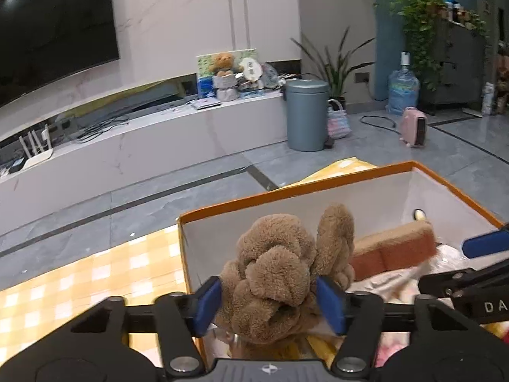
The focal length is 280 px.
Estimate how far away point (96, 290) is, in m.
0.33
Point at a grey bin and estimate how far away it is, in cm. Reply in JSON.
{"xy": [306, 98], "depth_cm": 146.2}
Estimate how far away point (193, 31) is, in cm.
138.7
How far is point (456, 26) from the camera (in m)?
1.75
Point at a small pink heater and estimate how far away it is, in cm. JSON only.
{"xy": [412, 127], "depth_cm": 155.4}
